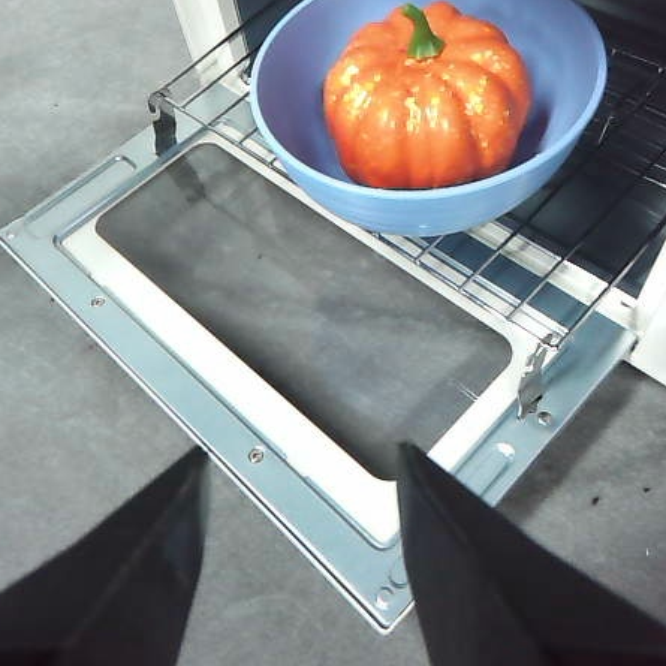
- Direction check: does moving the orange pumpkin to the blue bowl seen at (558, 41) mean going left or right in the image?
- Right
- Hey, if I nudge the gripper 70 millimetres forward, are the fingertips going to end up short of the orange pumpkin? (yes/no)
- Yes
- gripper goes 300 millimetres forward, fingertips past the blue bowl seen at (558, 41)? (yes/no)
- Yes
